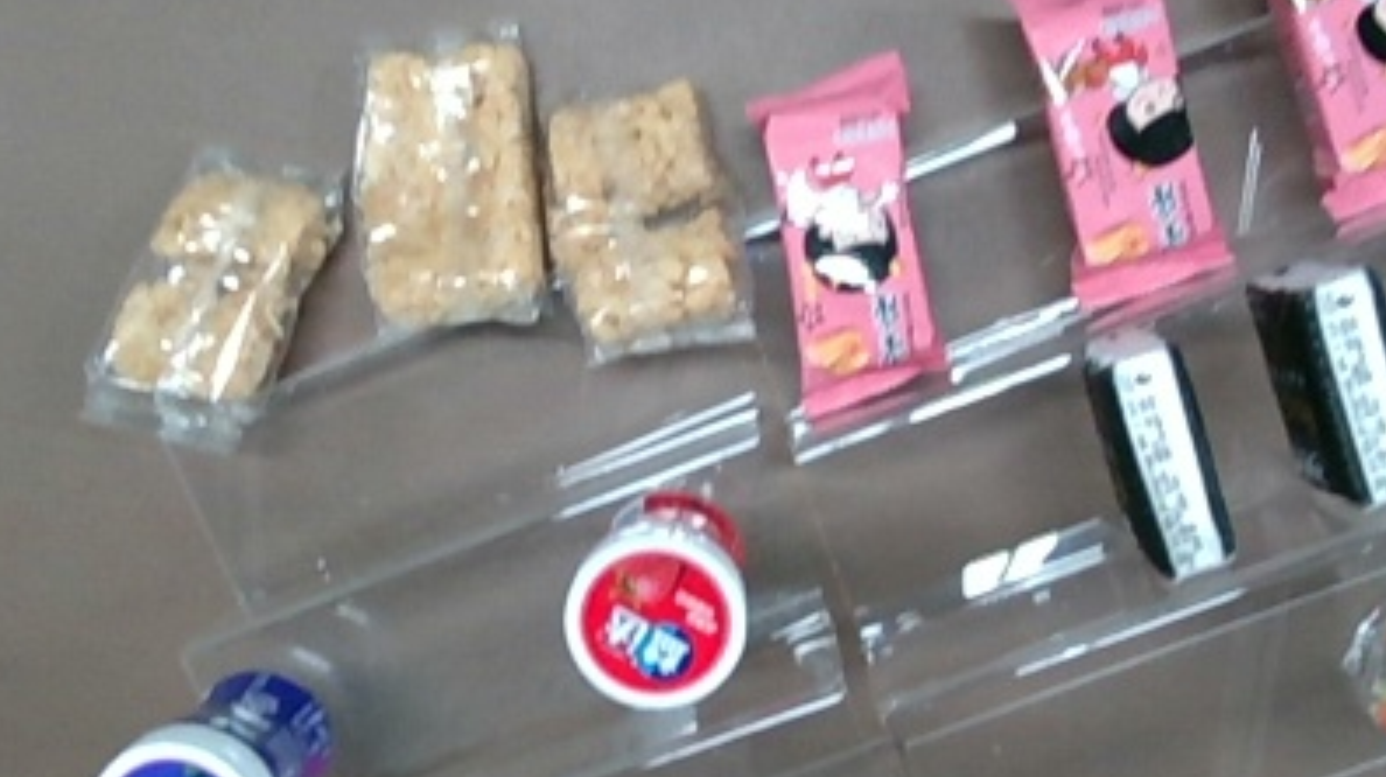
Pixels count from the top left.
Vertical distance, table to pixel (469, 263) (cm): 4.5
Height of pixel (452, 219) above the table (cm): 3.5
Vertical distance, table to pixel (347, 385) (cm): 0.0
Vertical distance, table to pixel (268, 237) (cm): 3.1
